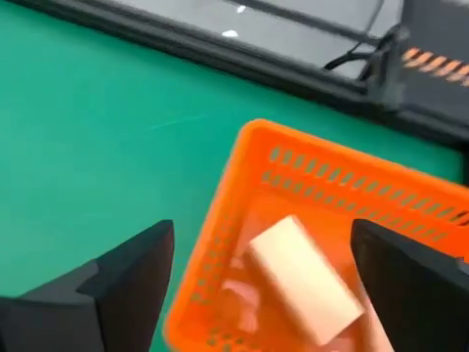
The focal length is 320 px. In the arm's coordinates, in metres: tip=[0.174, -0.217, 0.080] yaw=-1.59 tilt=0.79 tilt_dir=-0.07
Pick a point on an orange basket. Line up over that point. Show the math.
Orange basket: at (295, 175)
Going straight down, the gripper lands at: (242, 268)
Error right in the picture: about 0.029 m
Error up in the picture: about 0.049 m
Picture right, in the arm's axes = (cos(yaw), sin(yaw)) = (cos(-1.59), sin(-1.59)) = (-0.019, -1.000)
Picture up, in the arm's axes = (-sin(yaw), cos(yaw)) = (1.000, -0.019)
Move = error right * picture right + error up * picture up = 0.029 * (-0.019, -1.000) + 0.049 * (1.000, -0.019) = (0.048, -0.030) m
Goal = tip + move = (0.174, -0.217) + (0.048, -0.030) = (0.222, -0.247) m
Length of the move = sqrt(0.048^2 + (-0.030)^2) = 0.057 m
Lined up before the move (within 0.02 m)? 0.057 >= 0.02, so no
